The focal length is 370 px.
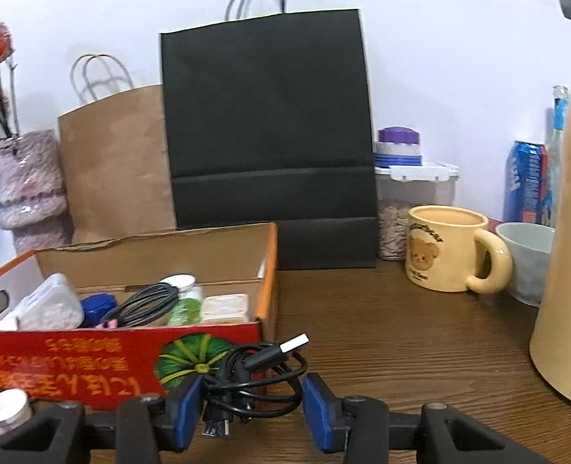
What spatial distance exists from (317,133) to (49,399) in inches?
15.19

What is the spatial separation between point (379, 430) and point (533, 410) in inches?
8.15

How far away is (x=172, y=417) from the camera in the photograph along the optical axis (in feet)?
0.28

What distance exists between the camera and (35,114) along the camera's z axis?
55.3cm

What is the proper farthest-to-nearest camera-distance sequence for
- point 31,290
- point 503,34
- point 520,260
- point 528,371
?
point 503,34, point 31,290, point 520,260, point 528,371

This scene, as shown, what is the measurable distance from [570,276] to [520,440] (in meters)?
0.12

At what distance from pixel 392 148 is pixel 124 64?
1.422 ft

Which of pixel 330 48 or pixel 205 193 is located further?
pixel 205 193

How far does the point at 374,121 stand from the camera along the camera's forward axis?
53.2 centimetres

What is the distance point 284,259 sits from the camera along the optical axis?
0.47 meters

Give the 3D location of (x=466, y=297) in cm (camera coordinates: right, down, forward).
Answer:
(19.7, 6.3, 36.4)

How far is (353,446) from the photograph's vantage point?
6.7 cm

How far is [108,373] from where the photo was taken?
209 millimetres

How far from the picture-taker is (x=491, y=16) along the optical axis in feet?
1.52

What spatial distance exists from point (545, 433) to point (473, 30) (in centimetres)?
55.8

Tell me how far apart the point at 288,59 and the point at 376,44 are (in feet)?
0.58

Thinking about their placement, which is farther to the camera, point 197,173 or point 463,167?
point 463,167

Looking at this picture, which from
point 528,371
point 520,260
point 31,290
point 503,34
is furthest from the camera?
point 503,34

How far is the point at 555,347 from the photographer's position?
0.694ft

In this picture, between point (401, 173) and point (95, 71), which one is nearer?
point (401, 173)

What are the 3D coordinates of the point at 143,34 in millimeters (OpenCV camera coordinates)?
(-216, -331, 511)

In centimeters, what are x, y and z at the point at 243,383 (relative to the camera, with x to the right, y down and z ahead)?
(-1.5, 5.6, 13.0)

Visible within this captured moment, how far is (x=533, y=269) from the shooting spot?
312 millimetres
